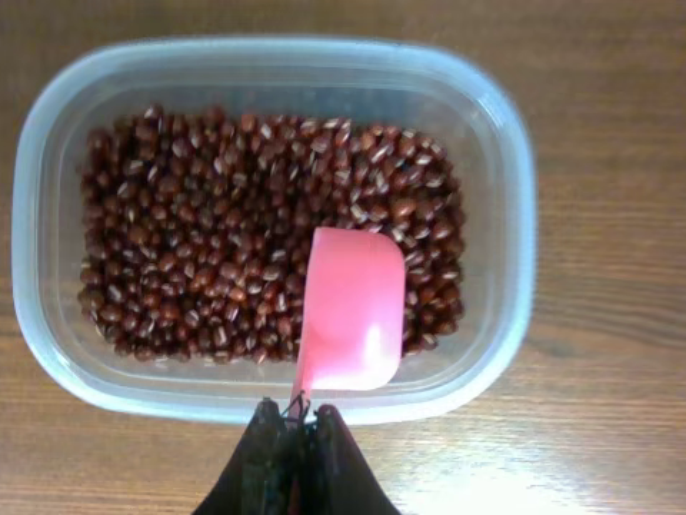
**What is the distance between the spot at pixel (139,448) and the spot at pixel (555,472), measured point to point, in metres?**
Around 0.193 m.

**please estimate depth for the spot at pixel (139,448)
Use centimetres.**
Around 20.8 cm.

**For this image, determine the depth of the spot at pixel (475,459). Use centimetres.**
I'd say 21.8 cm.

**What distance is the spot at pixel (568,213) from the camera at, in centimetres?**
22.4 cm from the camera.

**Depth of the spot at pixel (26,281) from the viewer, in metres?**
The camera is 0.135 m from the spot at pixel (26,281).

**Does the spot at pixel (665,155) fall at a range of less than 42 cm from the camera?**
yes

